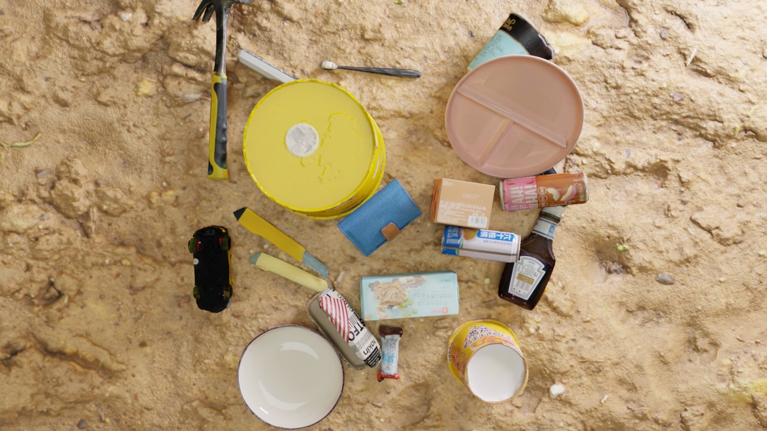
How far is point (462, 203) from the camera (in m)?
0.93
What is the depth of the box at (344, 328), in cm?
98.8
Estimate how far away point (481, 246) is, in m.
0.95
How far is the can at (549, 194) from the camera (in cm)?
96.8
